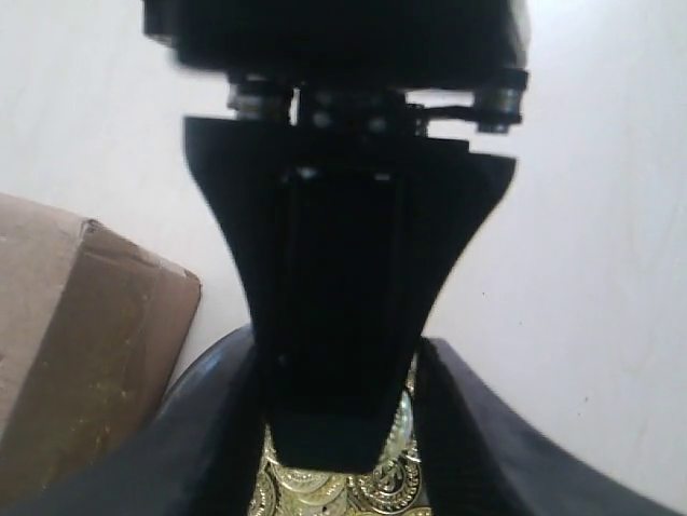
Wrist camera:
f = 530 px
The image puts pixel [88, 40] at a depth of 0.391 meters.
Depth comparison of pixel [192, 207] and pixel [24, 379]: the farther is pixel [192, 207].
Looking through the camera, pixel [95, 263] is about 0.229 meters away.
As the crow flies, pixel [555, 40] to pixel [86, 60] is 0.323 meters.
